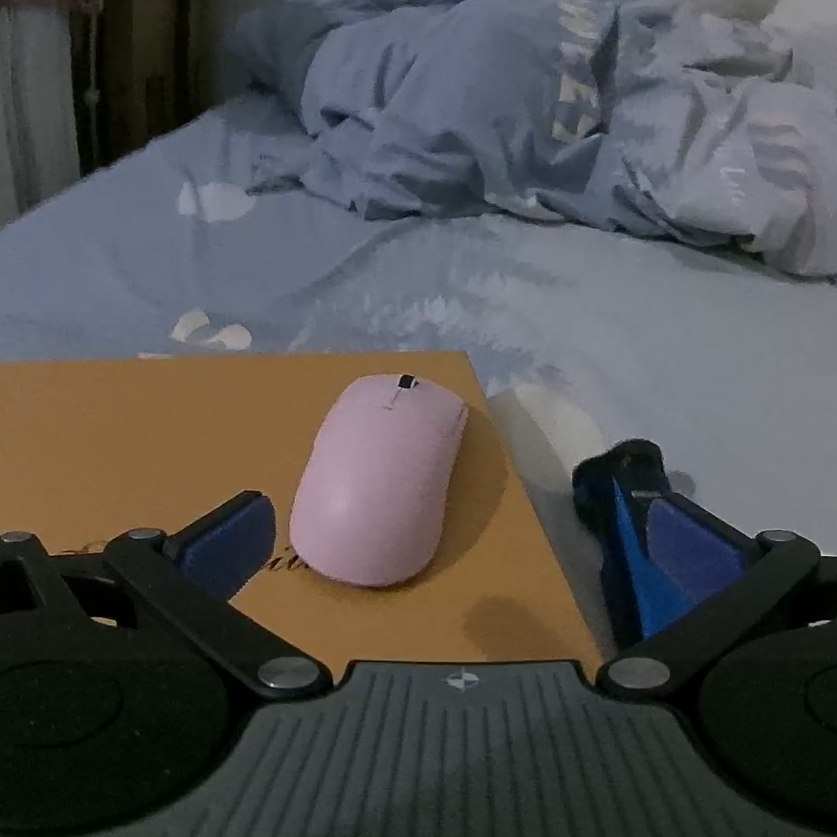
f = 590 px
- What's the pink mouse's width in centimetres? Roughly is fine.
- Best guess: 6cm.
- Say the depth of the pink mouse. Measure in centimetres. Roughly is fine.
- 22cm from the camera.
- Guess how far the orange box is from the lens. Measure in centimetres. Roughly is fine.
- Its depth is about 24cm.
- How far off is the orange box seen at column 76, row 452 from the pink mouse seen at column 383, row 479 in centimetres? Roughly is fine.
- 16cm or so.
